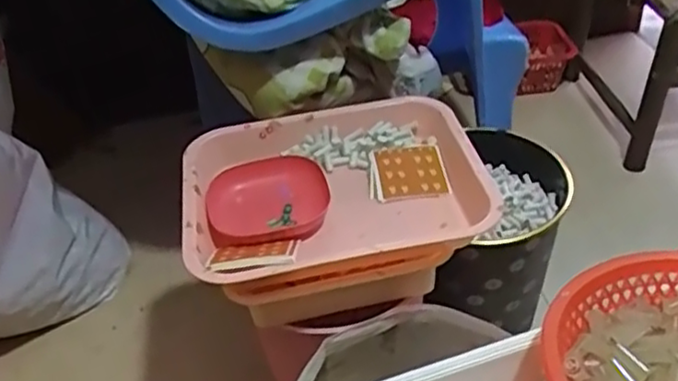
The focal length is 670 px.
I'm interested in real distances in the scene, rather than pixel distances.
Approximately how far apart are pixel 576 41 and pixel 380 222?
3.243ft

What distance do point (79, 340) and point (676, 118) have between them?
1238mm

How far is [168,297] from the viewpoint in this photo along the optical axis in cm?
114.6

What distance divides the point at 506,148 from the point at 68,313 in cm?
76.9

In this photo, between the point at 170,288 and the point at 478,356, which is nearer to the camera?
the point at 478,356

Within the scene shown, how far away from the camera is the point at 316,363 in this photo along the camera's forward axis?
2.335 ft

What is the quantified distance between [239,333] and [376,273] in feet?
1.654

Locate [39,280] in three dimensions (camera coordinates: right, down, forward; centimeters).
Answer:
(-48.1, 14.4, 107.3)

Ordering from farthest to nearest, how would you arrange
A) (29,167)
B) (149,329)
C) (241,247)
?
1. (149,329)
2. (29,167)
3. (241,247)

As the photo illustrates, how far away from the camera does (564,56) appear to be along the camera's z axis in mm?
1468

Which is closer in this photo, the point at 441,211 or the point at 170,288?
the point at 441,211

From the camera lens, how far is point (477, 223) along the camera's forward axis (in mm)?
684

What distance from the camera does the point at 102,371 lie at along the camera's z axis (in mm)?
1114

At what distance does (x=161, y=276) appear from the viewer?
120.2 cm

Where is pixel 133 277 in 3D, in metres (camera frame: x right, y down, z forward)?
(-0.365, 0.154, 1.186)

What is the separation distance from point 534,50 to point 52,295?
1096 millimetres

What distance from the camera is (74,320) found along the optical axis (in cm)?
114.9

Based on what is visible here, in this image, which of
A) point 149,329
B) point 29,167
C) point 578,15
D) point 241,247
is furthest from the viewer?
point 578,15

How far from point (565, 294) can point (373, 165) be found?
0.415m

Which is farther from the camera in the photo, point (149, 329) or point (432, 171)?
point (149, 329)

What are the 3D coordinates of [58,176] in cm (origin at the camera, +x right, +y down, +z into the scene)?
(-61.1, -3.1, 145.7)

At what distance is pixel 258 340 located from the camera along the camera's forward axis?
3.734 ft

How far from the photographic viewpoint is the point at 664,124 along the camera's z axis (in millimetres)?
1395
